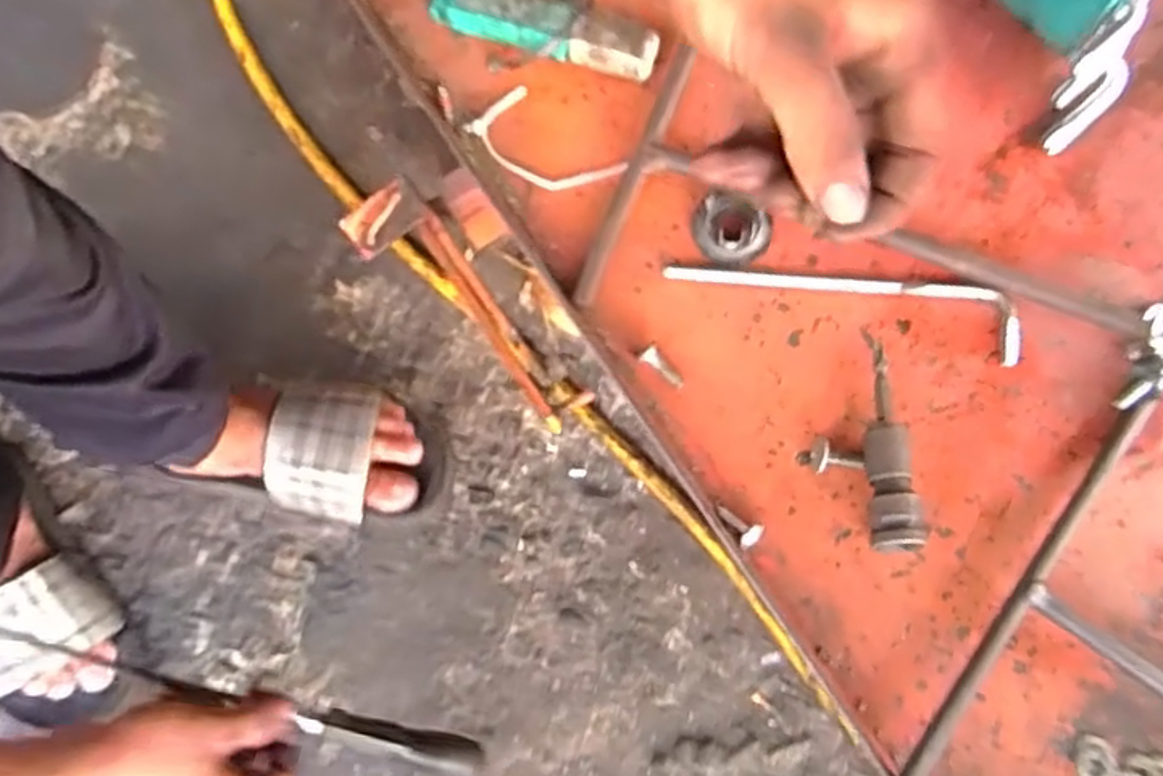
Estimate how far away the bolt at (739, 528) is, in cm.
37.7
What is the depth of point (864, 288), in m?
0.40
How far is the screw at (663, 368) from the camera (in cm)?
39.2
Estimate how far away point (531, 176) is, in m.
0.41
